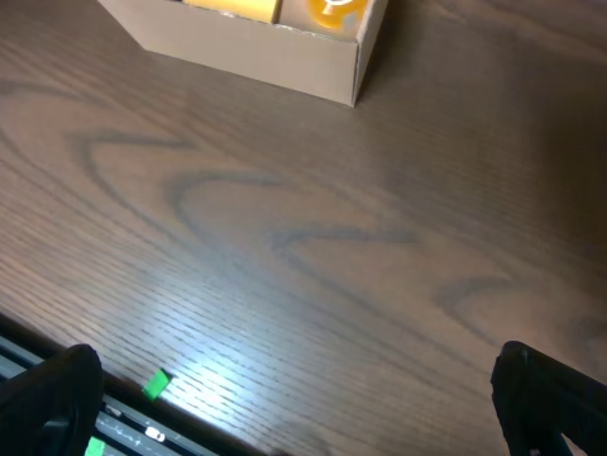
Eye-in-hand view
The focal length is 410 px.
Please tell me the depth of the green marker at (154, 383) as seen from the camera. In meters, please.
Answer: The camera is 0.327 meters from the green marker at (154, 383).
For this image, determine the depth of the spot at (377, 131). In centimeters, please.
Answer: Looks like 33.2 centimeters.
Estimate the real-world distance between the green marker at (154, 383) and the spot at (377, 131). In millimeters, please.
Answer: Straight line: 271 millimeters.
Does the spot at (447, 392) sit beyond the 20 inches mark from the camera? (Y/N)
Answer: N
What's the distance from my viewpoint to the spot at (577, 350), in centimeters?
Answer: Its depth is about 30.6 centimeters.
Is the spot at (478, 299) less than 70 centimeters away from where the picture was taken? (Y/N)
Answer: Y
